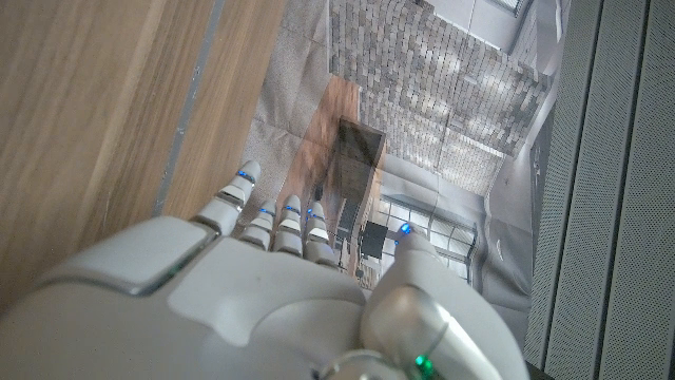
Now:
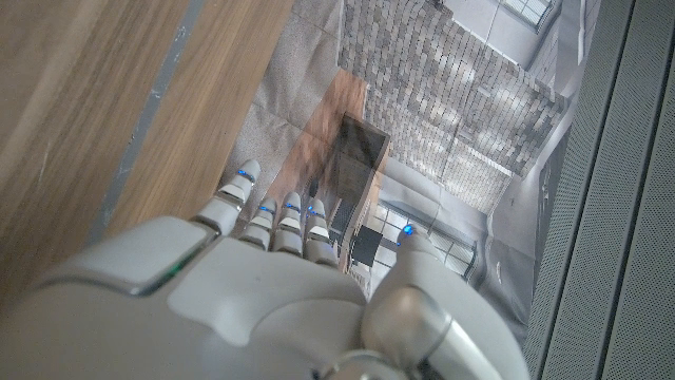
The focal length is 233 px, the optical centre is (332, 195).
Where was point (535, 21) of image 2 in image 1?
[513, 5]
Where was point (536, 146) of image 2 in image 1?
[524, 125]
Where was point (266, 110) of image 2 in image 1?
[266, 123]
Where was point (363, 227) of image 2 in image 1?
[369, 222]
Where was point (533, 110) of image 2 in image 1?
[518, 91]
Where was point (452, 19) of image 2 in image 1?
[434, 13]
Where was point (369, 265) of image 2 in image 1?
[378, 257]
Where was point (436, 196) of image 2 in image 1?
[434, 185]
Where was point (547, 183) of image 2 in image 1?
[538, 159]
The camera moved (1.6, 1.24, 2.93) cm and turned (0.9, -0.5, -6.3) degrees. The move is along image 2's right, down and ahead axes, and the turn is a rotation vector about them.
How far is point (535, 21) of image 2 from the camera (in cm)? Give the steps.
In image 1: (513, 5)
Lens distortion: small, but non-square pixels can throw off triangulation
Depth by eye ≈ 69.3 cm
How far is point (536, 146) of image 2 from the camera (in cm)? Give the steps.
In image 1: (524, 125)
Lens distortion: small
Without the rotation = (524, 125) rotated by (-0.9, 0.5, 6.3) degrees = (533, 150)
Parallax in y = 150 − 146 = 4 px, too small to triangulate
Depth by eye ≈ 65.6 cm
